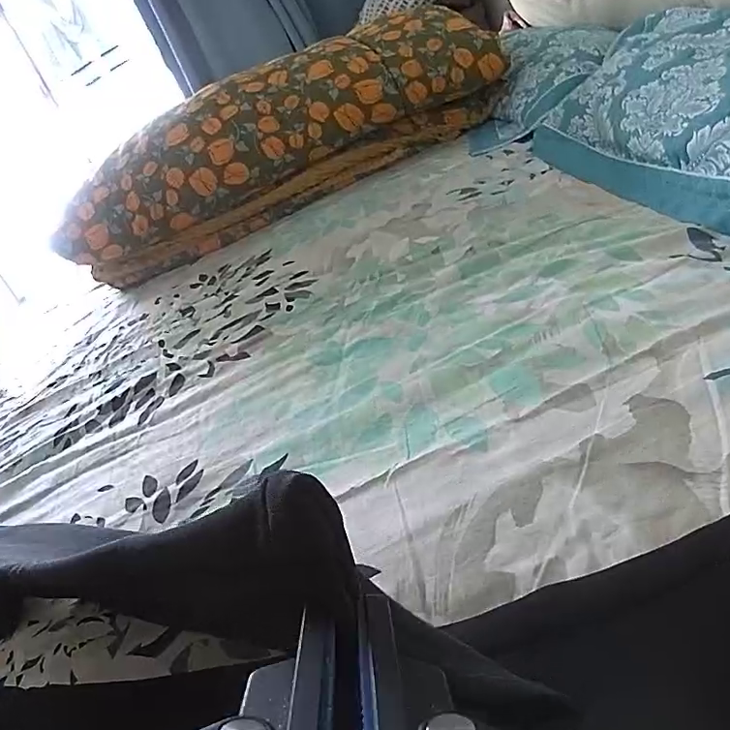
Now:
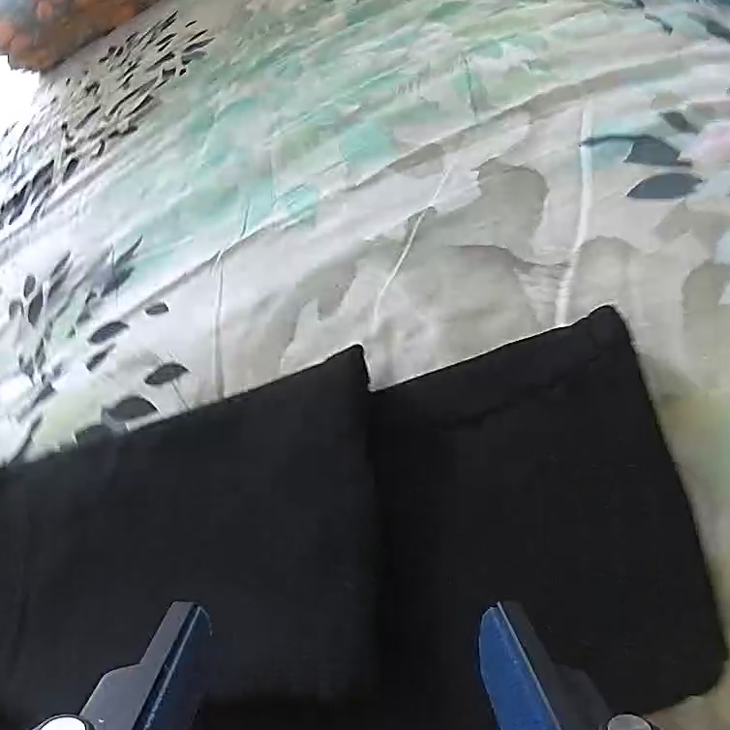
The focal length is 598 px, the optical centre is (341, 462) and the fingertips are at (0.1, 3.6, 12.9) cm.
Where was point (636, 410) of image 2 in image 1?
out of view
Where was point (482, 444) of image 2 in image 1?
[685, 601]
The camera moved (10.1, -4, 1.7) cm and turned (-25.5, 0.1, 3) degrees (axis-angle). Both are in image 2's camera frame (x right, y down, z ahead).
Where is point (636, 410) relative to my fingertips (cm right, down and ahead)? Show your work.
Same point in image 1: out of view, so can't triangulate
Depth by eye ≈ 16.8 cm
Right of the camera ≈ 9.1 cm
Down from the camera ≈ -1.6 cm
Offset = (right, down, depth) - fingertips = (9.1, -1.6, 16.8) - (0.1, 3.6, 12.9) = (9.0, -5.2, 3.9) cm
If I closed now, would that point be between the fingertips? no
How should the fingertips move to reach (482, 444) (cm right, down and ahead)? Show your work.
Same point in image 1: (685, 601)
Lens distortion: too large to triangulate
Depth by eye ≈ 19.4 cm
Right of the camera = (x - centre x) · depth / focal length = (482 - 341) · 19.4 / 598 = 4.6 cm
Down from the camera = (y - centre y) · depth / focal length = (444 - 462) · 19.4 / 598 = -0.6 cm
Offset = (right, down, depth) - fingertips = (4.6, -0.6, 19.4) - (0.1, 3.6, 12.9) = (4.5, -4.2, 6.5) cm
If I closed now, would that point be between the fingertips? no
